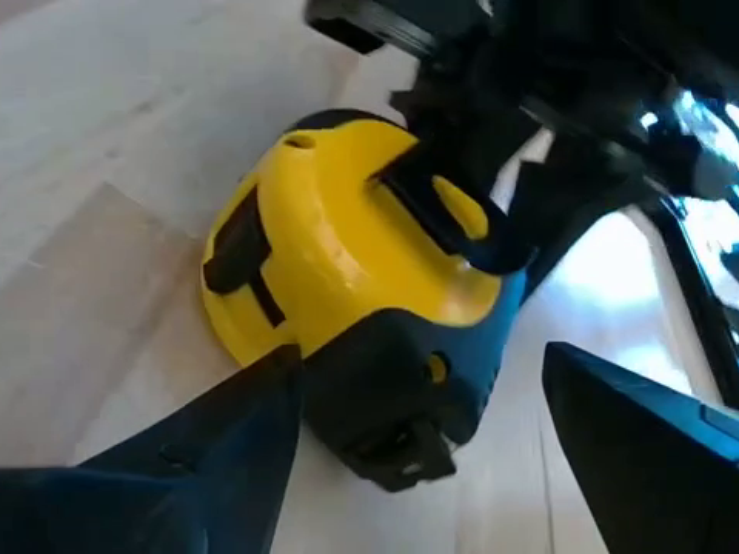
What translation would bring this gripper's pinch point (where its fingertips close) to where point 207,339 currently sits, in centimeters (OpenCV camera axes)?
(-5.1, -0.4, 0.8)

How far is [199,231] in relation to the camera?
0.425ft

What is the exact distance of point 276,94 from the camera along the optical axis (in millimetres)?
179

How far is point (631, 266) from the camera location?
1.147 feet

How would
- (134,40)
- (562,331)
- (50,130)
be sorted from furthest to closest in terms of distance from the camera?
(562,331)
(134,40)
(50,130)

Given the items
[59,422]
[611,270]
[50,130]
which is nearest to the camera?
[59,422]

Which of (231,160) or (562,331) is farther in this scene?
(562,331)

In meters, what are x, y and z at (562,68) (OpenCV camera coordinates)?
(0.060, -0.065, 0.153)

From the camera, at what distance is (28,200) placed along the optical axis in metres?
0.106

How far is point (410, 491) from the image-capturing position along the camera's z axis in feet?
0.435

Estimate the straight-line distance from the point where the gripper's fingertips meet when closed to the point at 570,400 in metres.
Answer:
0.030

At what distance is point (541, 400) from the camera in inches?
7.61

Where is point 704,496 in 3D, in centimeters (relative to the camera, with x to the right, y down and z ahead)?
(4.1, 2.7, 6.0)

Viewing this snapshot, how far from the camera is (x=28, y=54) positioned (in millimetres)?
123

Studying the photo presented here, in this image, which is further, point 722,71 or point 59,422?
point 722,71

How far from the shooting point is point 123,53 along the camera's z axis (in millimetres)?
142

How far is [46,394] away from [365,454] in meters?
0.065

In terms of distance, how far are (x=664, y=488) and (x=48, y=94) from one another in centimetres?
14.9

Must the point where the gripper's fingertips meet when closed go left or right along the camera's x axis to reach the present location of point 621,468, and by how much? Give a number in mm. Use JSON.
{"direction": "right", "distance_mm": 26}

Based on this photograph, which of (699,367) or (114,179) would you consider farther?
(699,367)

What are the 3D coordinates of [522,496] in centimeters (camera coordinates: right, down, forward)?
(5.0, 7.1, 16.0)

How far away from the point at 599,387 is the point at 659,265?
37.1 centimetres

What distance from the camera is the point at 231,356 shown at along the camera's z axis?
11.9 cm

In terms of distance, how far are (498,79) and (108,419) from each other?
0.140m

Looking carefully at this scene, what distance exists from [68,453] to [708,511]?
0.100 metres

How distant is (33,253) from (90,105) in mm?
46

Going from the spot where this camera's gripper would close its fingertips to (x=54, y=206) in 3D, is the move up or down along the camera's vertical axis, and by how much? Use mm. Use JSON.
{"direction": "up", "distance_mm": 34}
